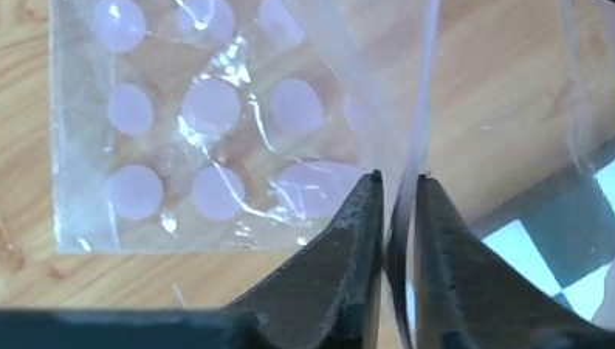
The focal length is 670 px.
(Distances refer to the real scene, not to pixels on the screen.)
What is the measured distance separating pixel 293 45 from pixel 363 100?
41 millimetres

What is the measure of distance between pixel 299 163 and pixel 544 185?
11.4cm

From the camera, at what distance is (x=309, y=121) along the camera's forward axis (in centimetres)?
31.7

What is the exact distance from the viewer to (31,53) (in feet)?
1.118

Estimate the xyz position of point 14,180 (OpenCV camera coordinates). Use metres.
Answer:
(-0.141, 0.002, 0.353)

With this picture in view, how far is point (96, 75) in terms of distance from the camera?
33.6 cm

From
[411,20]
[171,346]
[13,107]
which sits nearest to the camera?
[171,346]

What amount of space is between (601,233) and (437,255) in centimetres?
19.7

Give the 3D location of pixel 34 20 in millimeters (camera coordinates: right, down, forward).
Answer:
(-130, -75, 338)

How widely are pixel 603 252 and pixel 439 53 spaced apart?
0.372 feet

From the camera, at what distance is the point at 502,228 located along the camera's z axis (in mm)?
274

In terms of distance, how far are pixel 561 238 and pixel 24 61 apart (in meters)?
0.265

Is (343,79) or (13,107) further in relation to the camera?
(13,107)

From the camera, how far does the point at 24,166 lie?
35.1cm

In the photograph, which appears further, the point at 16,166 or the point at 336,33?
the point at 16,166

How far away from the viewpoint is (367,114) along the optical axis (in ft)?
1.029

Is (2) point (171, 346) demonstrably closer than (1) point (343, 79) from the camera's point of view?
Yes

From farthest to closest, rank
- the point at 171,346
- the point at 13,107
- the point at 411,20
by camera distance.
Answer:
the point at 13,107
the point at 411,20
the point at 171,346

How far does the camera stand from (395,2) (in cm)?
30.4

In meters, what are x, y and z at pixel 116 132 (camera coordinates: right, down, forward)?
(-0.090, -0.021, 0.340)

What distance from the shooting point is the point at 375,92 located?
311 millimetres

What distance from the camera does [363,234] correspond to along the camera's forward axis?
11.0 cm

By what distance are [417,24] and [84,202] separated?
184mm
